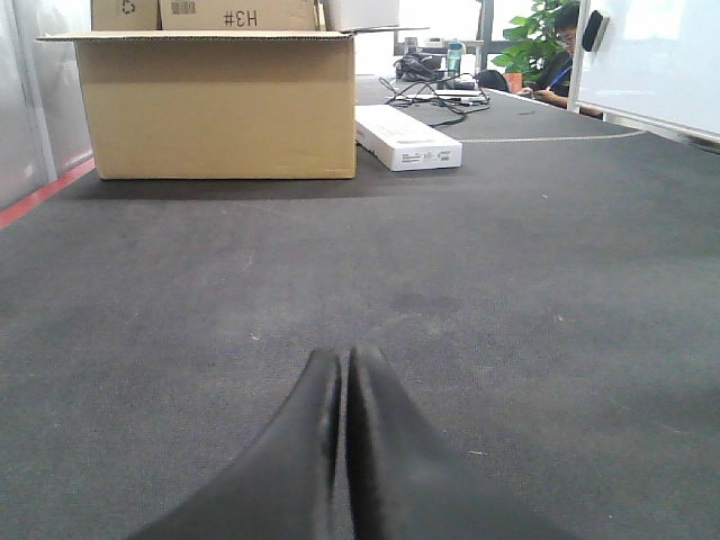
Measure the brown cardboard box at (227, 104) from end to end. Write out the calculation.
True size ≈ 44.0 cm
Endpoints: (84, 104), (353, 104)
Size in pixels = 353 − 84 = 269 px
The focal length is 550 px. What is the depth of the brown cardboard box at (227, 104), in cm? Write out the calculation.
Distance = focal length × true size / size in pixels = 550 × 44.0 / 269 = 90.0 cm
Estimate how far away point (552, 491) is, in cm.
32.3
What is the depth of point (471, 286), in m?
0.58
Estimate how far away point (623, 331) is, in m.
0.49
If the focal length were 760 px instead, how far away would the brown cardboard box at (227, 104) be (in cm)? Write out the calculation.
Distance = focal length × true size / size in pixels = 760 × 44.0 / 269 = 124.3 cm
